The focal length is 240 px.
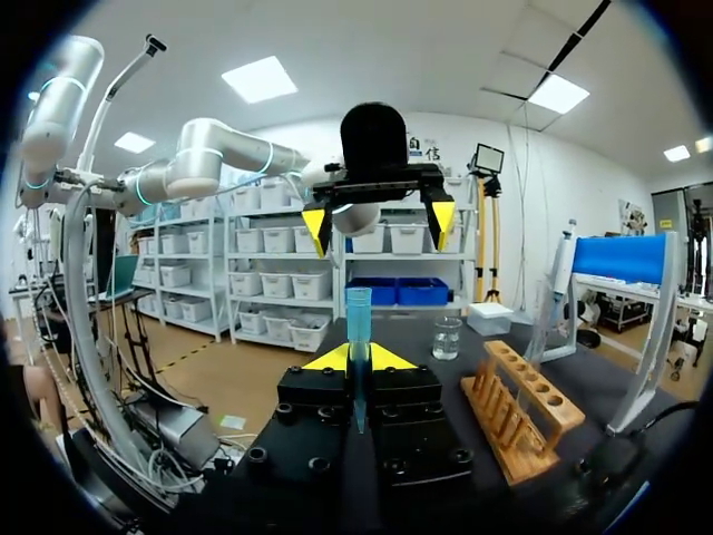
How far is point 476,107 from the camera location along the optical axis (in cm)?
204.0

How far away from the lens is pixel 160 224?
223.4 cm

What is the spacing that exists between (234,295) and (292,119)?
219.9cm

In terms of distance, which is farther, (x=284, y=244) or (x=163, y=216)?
(x=163, y=216)

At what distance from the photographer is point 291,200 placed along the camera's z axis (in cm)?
203.6

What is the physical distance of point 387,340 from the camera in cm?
59.9

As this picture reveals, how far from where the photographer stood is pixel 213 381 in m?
1.375

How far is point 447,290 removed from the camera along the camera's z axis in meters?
1.796

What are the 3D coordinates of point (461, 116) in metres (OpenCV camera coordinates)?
(1.216, -1.733, 2.271)

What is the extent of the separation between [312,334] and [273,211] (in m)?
1.151

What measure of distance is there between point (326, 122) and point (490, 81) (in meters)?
1.919

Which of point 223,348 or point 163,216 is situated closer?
point 223,348

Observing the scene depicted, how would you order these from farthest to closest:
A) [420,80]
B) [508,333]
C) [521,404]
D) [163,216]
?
1. [163,216]
2. [420,80]
3. [508,333]
4. [521,404]

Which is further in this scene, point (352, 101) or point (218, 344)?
point (352, 101)

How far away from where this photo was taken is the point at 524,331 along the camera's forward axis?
549mm

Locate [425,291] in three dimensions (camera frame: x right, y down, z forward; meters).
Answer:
(0.507, 0.251, 1.813)

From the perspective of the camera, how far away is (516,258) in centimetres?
226.4

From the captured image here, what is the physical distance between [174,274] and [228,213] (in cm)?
123.0

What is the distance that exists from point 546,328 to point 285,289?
206.0cm

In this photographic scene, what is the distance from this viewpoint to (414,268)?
2.428 metres

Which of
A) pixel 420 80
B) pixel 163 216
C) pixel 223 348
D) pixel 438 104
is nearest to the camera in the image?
pixel 420 80

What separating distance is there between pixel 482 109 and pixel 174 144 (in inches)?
170.45

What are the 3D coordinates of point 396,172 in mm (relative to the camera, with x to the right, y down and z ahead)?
(35, -88, 224)
